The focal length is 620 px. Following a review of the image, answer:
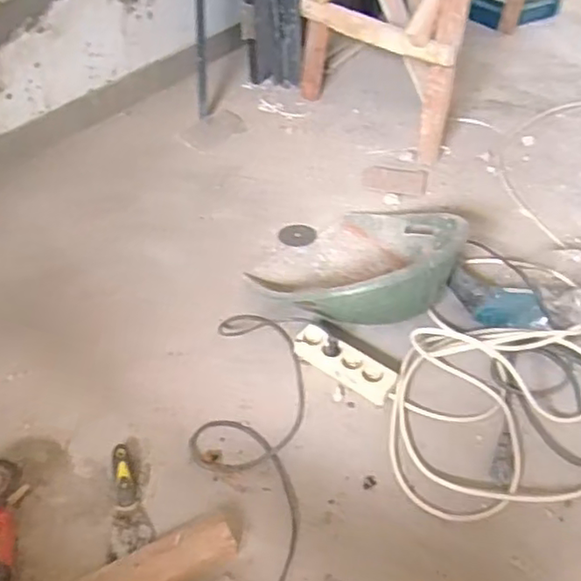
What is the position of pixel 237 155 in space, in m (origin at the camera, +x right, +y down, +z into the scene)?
(-0.147, -0.375, 1.721)

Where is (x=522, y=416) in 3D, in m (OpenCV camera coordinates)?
(0.417, 0.227, 1.112)

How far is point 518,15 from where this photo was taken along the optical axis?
100.32 inches

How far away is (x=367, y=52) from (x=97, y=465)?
1.83 m

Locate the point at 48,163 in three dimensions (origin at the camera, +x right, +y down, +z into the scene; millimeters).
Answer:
(-611, -321, 1564)

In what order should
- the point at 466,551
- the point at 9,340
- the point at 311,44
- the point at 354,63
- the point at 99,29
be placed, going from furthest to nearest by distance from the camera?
1. the point at 354,63
2. the point at 311,44
3. the point at 99,29
4. the point at 9,340
5. the point at 466,551

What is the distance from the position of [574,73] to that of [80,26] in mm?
1667

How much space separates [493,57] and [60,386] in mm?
1985

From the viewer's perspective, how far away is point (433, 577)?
2.897 feet

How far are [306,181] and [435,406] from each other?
2.524 ft

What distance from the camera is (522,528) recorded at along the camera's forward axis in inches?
37.54

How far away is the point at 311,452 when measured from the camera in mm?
1030

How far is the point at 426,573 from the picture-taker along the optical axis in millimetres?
885

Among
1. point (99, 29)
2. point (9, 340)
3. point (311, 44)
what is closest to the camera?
point (9, 340)

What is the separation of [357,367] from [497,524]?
1.126 ft

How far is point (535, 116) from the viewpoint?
1965 mm

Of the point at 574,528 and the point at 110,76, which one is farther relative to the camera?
the point at 110,76

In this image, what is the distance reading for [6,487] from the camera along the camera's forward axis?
881 millimetres

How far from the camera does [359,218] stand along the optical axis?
150.6 cm

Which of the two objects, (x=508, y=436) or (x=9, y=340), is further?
(x=9, y=340)

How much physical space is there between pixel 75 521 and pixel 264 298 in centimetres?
54.4

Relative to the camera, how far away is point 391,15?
1.94m
